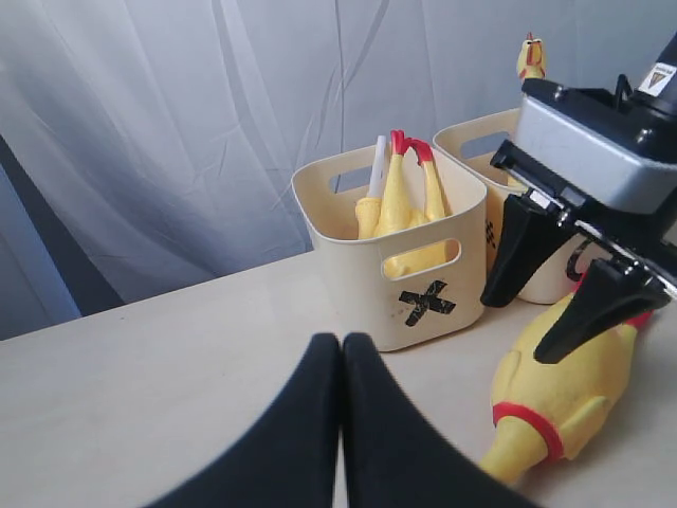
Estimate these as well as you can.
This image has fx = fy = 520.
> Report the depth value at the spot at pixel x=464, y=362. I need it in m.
Around 0.514 meters
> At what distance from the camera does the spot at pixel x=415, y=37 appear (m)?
Around 0.801 meters
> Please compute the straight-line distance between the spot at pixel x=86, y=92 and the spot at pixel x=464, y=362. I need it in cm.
Around 66.1 centimeters
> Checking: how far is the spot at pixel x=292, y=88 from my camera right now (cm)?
Around 80.3 centimeters
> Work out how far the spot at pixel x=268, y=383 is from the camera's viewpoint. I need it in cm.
Around 54.0 centimeters
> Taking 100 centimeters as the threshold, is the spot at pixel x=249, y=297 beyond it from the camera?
Nope
